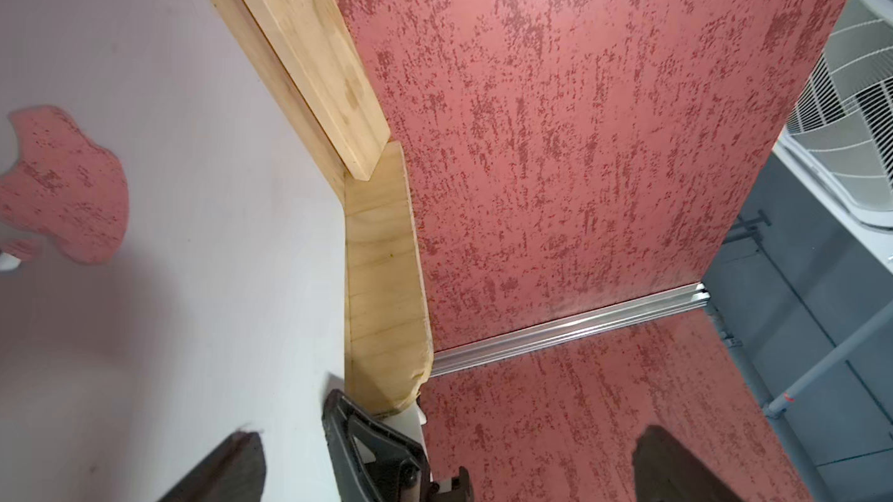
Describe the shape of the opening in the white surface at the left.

Irregular, with curved edges

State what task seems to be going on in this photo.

A gripper seems to be working near a white panel with wooden pieces along its edge, though the exact task is unclear.

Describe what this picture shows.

A tilted wrist-camera view shows a white panel with a cutout and light wooden pieces along its edge, in front of a mottled red surface crossed by a metallic strip, with dark gripper parts at the bottom and a white vented object at the upper right.

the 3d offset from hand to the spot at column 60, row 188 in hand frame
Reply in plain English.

The end effector reaches the spot at column 60, row 188 with its fingertips after moving 8.3 cm left, 5.1 cm up and 2.0 cm forward.

